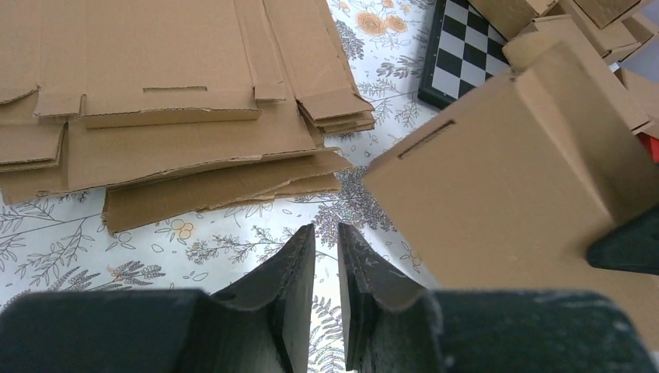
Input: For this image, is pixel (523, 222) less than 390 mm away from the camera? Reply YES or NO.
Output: YES
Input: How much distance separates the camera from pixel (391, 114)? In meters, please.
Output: approx. 0.380 m
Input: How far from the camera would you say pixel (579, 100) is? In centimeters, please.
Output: approx. 19.6 cm
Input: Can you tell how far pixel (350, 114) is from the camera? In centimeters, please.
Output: approx. 28.0 cm
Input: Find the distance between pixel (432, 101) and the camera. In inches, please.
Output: approx. 15.6 in
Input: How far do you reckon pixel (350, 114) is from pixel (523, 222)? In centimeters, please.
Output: approx. 15.2 cm
